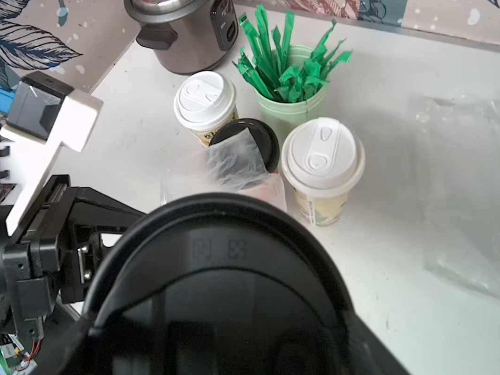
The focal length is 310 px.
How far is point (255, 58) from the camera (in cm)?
45.5
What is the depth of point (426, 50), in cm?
58.7
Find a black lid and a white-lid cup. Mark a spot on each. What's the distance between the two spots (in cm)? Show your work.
Black lid: at (264, 136), depth ≈ 37.4 cm
White-lid cup: at (322, 153), depth ≈ 34.2 cm
Gap in the image plane ≈ 6.2 cm
Depth gap = 37.4 − 34.2 = 3.2 cm
Total distance = √(gap in the image plane² + depth gap²) = √(6.2² + 3.2²) = 7.0 cm
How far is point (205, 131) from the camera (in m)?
0.434
